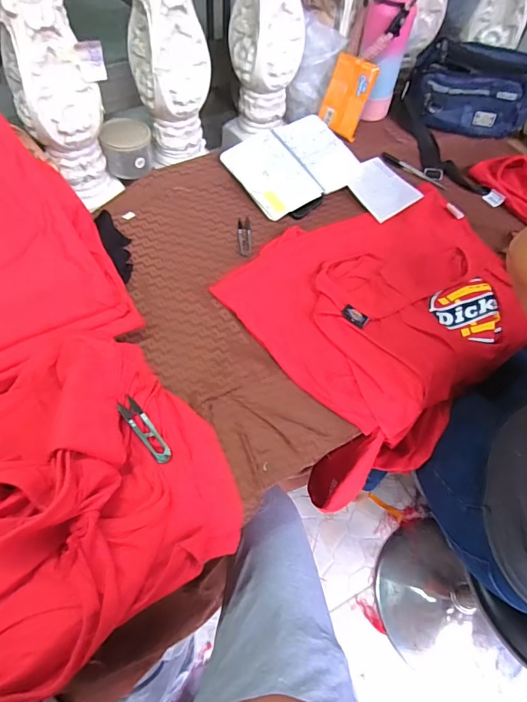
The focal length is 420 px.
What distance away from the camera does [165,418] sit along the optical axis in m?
0.54

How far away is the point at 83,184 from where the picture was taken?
0.77 metres

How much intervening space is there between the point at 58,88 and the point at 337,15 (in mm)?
560

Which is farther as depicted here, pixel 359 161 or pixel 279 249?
pixel 359 161

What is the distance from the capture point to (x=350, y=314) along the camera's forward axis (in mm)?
676

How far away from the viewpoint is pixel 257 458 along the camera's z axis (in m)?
0.54

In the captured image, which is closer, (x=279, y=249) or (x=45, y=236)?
(x=45, y=236)

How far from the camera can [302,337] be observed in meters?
0.64

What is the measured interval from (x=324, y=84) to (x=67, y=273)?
65.9 centimetres

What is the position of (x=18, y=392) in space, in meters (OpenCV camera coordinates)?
(-0.309, 0.053, 0.533)

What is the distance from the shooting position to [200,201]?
81.2 centimetres

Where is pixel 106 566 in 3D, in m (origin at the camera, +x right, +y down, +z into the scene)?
(-0.159, 0.219, 0.424)

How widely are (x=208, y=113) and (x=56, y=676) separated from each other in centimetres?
146.3

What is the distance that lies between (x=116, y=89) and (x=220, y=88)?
0.35m

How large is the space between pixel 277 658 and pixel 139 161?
0.82 m

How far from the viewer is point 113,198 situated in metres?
0.81

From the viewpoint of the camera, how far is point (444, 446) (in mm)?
694

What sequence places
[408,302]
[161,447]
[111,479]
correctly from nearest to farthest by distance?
[111,479], [161,447], [408,302]

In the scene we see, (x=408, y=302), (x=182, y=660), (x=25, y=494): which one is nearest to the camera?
(x=25, y=494)

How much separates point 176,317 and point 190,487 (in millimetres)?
280

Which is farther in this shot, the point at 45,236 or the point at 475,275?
the point at 475,275

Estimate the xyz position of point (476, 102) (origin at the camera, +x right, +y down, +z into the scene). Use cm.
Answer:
(44.6, -51.9, 90.2)

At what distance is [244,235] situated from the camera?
77.0 cm
